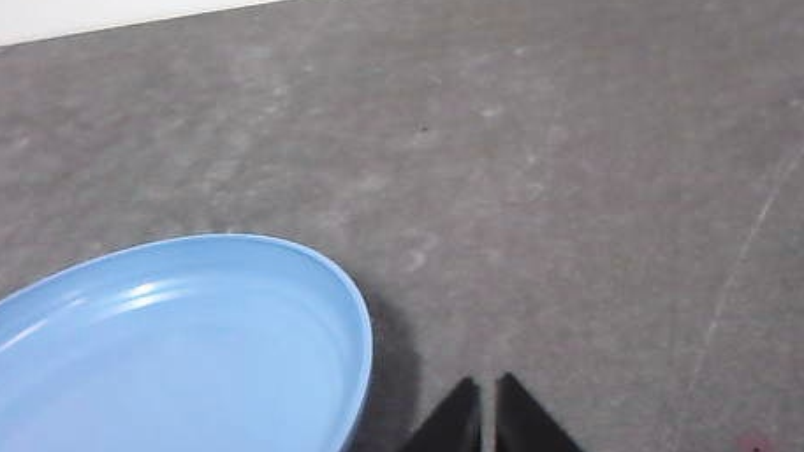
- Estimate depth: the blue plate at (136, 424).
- Depth: 11.6 in.
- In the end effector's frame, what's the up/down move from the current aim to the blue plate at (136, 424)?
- You need 4.3 in down.
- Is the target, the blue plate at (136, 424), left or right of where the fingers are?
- Left, judging by the image.
